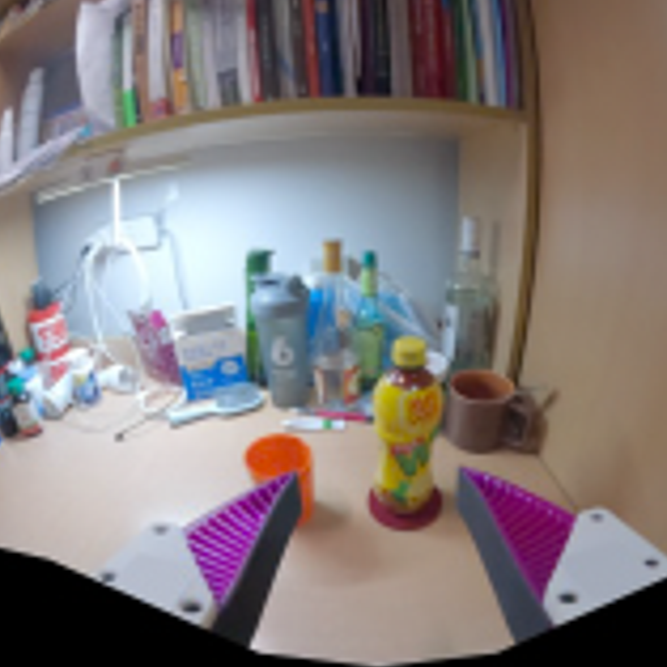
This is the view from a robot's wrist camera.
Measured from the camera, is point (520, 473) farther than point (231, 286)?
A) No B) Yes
A) No
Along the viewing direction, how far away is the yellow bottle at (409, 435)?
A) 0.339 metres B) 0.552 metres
A) 0.339 metres
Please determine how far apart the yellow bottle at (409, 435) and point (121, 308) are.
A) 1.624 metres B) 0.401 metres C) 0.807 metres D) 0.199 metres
C) 0.807 metres
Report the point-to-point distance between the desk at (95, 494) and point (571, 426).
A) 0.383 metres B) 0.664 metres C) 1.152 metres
B) 0.664 metres
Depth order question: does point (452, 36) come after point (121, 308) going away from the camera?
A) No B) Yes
A) No
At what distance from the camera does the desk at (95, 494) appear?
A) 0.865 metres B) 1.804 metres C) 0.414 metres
C) 0.414 metres
